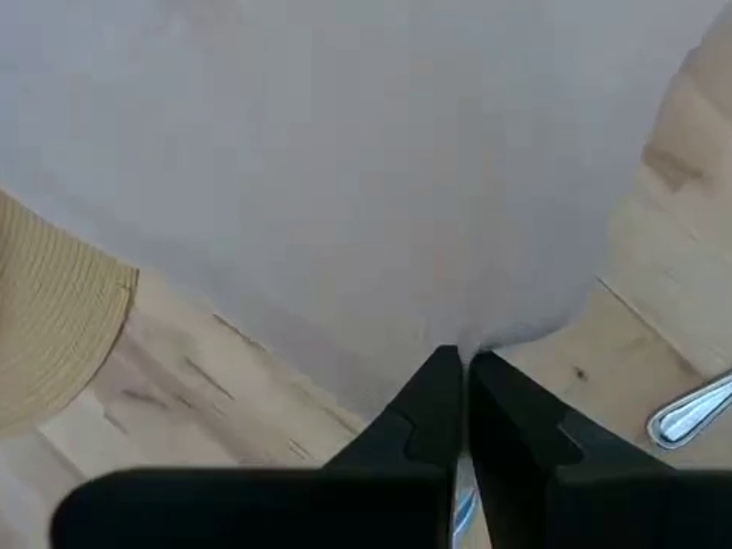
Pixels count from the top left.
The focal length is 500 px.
Input: The surface at x=575, y=395 is how far from the camera?
Output: ~24.1 cm
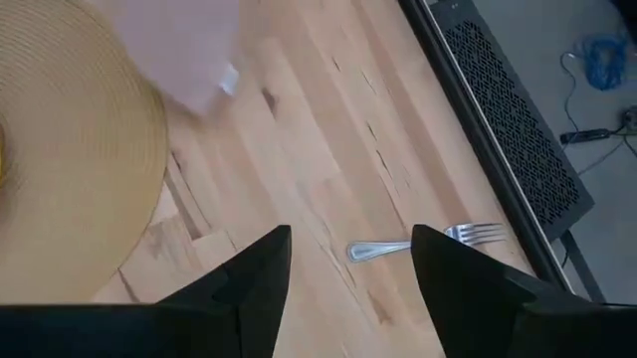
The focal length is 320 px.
Input: The surface at x=559, y=240 is how far from the camera?
Output: ~143.0 cm
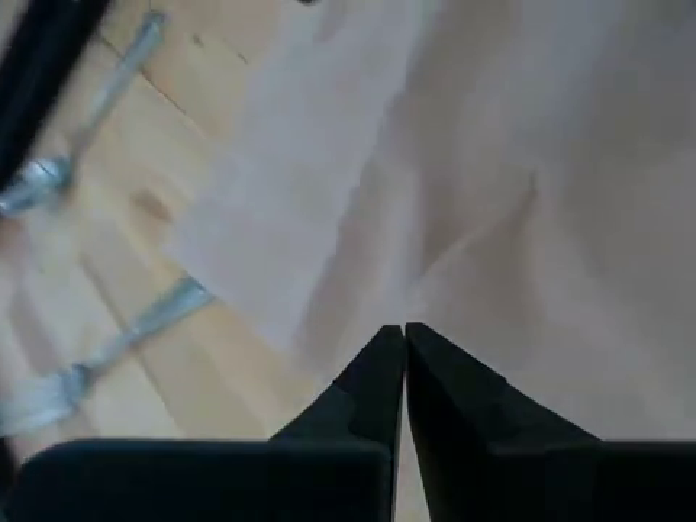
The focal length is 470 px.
Input: The surface at x=273, y=202 is how far from the camera?
Output: ~25.0 cm
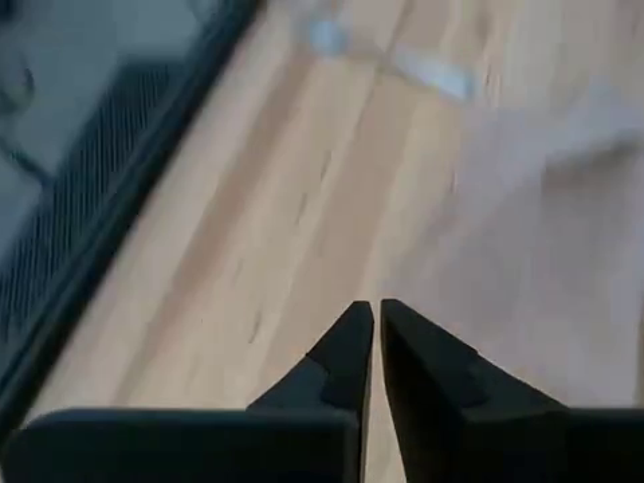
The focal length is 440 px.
Input: The surface at x=576, y=97 is how far from the camera?
Output: ~30.2 cm
